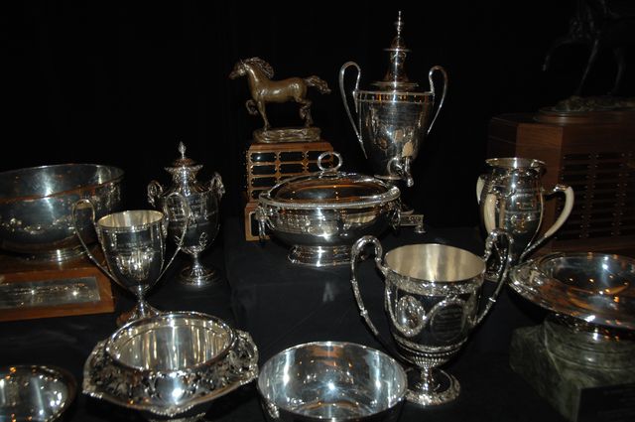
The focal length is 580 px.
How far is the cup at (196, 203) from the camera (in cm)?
159.0
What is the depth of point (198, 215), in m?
1.52
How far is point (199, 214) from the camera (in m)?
1.52
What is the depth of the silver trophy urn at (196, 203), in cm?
159.0
